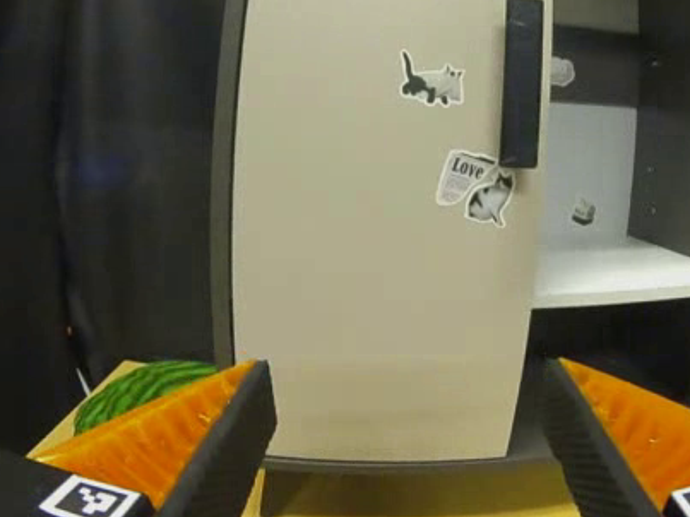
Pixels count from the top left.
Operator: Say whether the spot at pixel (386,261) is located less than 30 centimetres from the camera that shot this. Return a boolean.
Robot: false
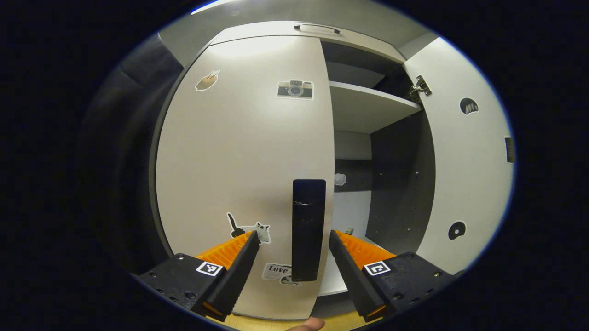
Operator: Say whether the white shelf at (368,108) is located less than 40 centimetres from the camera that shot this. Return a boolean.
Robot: true
